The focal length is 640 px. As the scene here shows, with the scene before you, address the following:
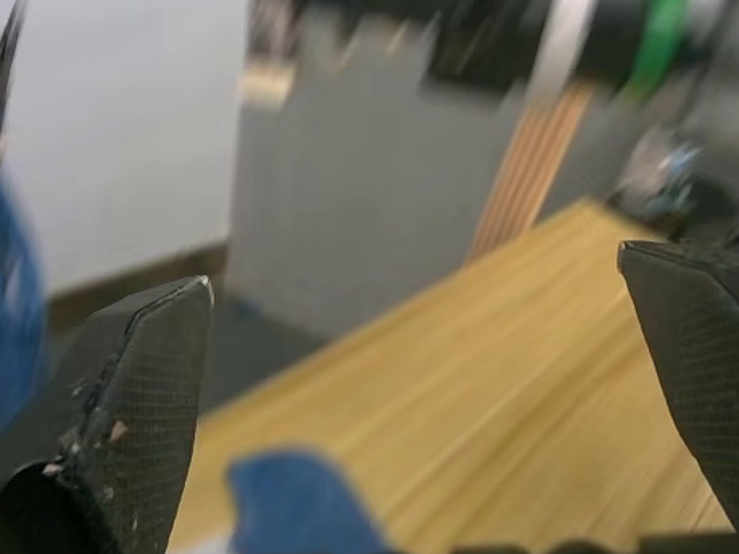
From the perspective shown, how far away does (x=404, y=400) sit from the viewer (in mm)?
440

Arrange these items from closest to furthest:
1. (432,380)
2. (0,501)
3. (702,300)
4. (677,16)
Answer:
(0,501) < (702,300) < (677,16) < (432,380)

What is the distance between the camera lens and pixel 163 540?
0.079m

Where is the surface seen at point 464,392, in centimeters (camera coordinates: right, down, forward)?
(6.8, 8.2, 45.7)

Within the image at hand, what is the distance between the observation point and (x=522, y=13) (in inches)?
7.86

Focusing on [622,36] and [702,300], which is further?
[622,36]

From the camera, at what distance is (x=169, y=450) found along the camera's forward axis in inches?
3.33

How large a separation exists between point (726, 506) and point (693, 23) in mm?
176

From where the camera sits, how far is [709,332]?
81mm

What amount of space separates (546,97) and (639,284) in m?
0.132

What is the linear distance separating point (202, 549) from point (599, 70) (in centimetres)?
29.4

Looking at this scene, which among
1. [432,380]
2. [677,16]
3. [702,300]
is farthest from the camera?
[432,380]

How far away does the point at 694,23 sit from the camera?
0.202 metres

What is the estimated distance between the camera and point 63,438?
2.49 inches

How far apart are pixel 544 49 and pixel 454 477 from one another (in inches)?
11.07

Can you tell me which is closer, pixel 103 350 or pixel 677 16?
pixel 103 350

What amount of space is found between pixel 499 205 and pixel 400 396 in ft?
0.845

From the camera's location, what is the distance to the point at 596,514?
0.400 metres

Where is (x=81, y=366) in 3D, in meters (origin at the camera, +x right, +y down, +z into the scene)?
(-0.033, 0.010, 0.073)

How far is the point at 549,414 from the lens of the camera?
1.489 feet

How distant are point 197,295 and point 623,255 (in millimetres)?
74

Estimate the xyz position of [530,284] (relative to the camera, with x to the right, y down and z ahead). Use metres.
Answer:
(0.144, 0.006, 0.571)

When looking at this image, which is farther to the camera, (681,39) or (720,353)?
(681,39)
